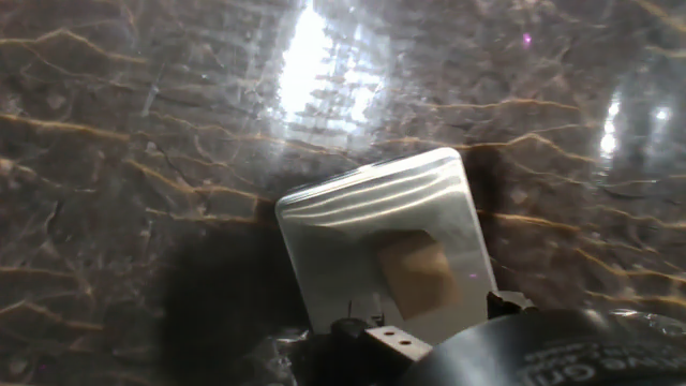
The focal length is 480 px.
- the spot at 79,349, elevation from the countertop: 0 mm.
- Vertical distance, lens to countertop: 270 mm.
